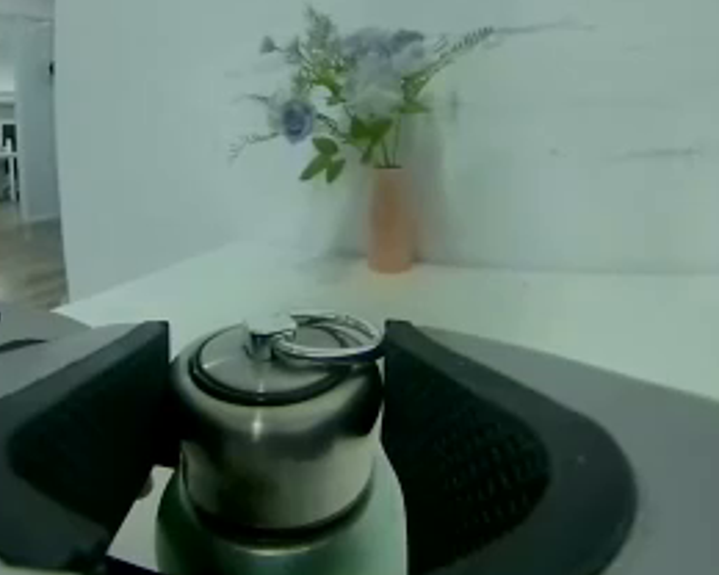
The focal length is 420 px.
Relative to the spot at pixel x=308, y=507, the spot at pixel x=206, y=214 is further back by 57.5 centimeters.
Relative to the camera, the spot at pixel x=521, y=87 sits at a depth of 44.4 centimeters.
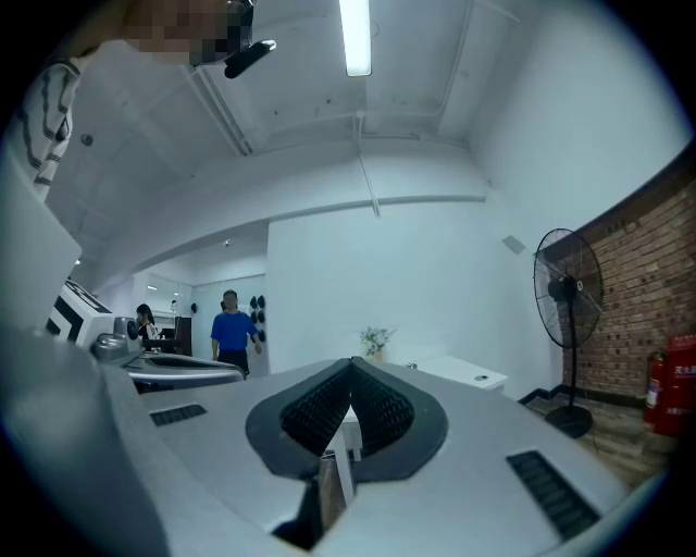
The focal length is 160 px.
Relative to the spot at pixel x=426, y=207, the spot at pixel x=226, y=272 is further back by 189.3 centimeters.
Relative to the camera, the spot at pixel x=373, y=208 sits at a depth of 142.3 centimeters.
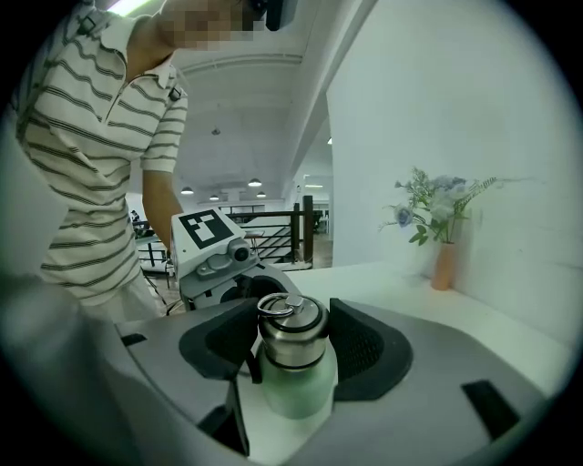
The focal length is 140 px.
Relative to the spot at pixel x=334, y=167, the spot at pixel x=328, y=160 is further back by 303.8 centimeters.
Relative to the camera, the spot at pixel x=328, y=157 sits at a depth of 394.4 centimeters.
